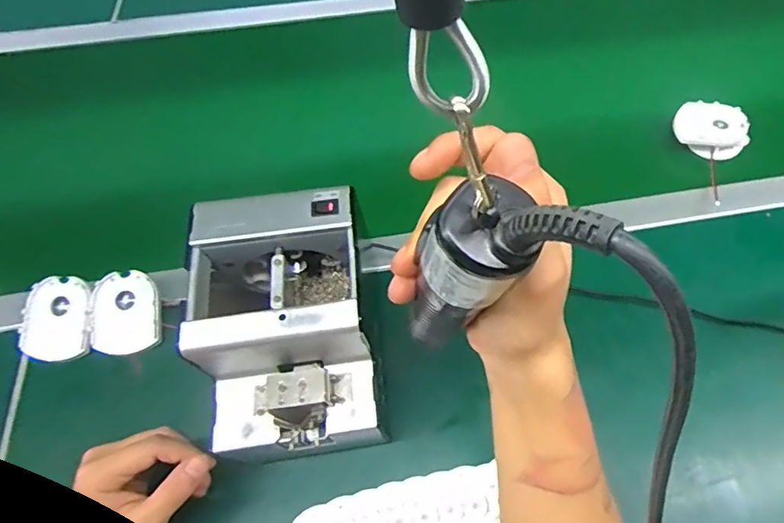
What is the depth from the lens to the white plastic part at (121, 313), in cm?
49.7
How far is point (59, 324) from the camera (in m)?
0.48
